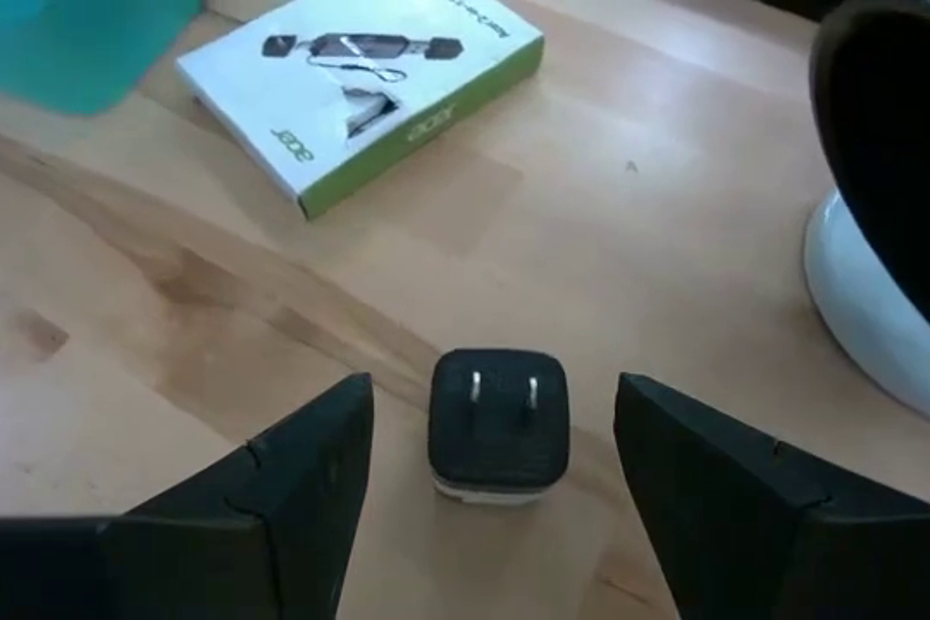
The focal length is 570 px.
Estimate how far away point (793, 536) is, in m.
0.060
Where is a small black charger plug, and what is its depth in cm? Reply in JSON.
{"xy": [496, 438], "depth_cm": 12.1}
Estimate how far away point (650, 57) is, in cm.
22.6
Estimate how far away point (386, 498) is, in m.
0.152
